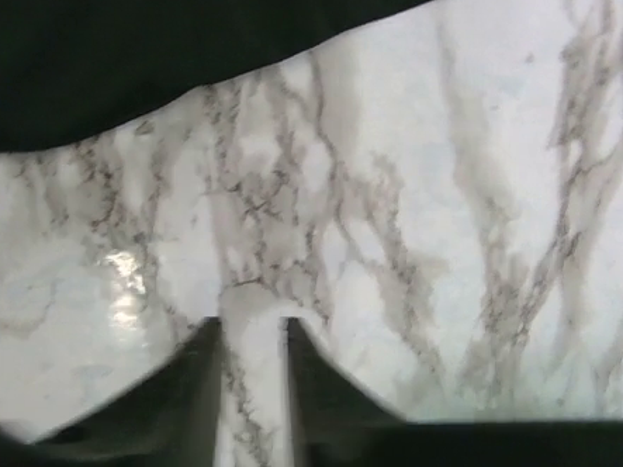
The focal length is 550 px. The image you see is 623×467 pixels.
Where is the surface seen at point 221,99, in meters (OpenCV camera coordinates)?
(-0.034, -0.050, 0.209)

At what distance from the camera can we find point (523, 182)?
28.4 centimetres

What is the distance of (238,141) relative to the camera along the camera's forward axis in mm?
216

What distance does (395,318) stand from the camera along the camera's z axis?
27.3 cm

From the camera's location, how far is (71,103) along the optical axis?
0.178m

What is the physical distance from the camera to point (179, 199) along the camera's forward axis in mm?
211

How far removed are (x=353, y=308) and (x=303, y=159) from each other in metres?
0.076

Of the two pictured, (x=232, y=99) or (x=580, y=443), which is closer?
(x=580, y=443)

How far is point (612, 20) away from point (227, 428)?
26.9 centimetres

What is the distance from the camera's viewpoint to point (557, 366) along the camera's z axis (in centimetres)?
33.5

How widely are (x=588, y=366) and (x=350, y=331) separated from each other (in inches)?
7.02

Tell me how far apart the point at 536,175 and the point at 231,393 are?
7.29 inches

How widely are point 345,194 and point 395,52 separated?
0.062 meters

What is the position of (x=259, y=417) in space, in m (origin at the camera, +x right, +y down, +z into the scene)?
(-0.025, 0.086, 0.254)

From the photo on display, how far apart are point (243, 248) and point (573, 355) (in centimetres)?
22.7

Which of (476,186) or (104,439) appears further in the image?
(476,186)

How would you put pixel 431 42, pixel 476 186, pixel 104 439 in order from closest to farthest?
pixel 104 439
pixel 431 42
pixel 476 186

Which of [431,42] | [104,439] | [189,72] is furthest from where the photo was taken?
[431,42]

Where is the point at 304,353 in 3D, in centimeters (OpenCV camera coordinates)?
(-0.2, 2.6, 11.9)

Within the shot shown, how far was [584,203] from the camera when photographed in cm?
30.7

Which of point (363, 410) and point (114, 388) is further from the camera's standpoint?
point (114, 388)

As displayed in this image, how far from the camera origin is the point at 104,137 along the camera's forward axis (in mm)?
194

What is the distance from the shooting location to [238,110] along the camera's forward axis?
0.212 meters
